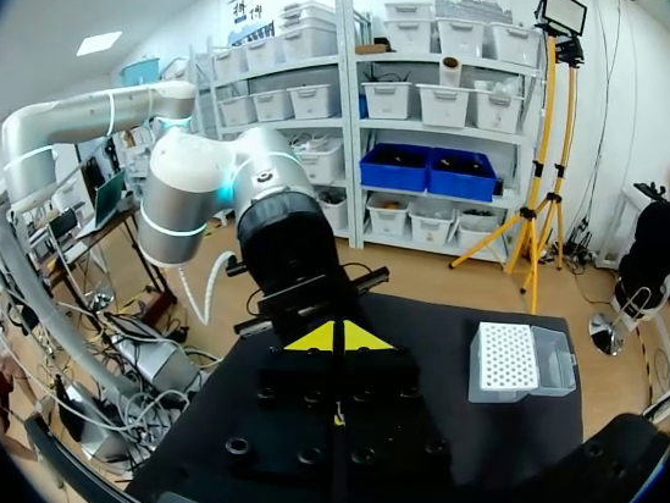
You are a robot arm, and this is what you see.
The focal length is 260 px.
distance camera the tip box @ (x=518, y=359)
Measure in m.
0.304 m.
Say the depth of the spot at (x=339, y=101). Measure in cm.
About 161.4 cm from the camera.
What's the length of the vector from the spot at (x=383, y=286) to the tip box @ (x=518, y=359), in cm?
It's about 133.7 cm.
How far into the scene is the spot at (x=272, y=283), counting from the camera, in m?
Approximately 0.196 m.
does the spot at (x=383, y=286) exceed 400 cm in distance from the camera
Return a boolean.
False
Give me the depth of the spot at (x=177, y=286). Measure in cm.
174.8 cm from the camera.
